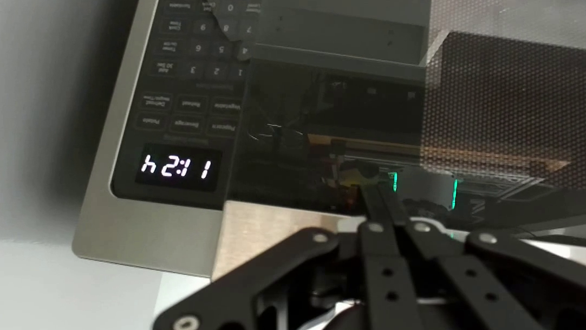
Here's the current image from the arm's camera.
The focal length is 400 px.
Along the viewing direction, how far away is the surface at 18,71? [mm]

Roughly 262 millimetres.

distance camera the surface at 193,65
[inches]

Roughly 10.3 inches.

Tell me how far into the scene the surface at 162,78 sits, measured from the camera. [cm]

Roughly 26.1 centimetres.

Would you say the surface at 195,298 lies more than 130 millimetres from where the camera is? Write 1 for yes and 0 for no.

0

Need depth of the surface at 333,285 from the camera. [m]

Roughly 0.123 metres.

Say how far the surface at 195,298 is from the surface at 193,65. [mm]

Roughly 199 millimetres.

